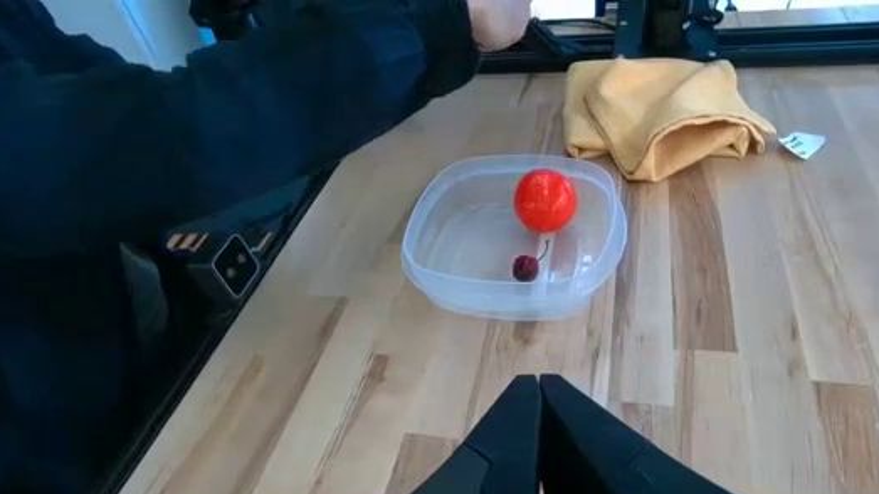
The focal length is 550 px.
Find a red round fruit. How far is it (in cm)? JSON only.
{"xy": [545, 199], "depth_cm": 45.6}
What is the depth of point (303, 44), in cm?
32.3
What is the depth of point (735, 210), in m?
0.50
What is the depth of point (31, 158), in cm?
29.0
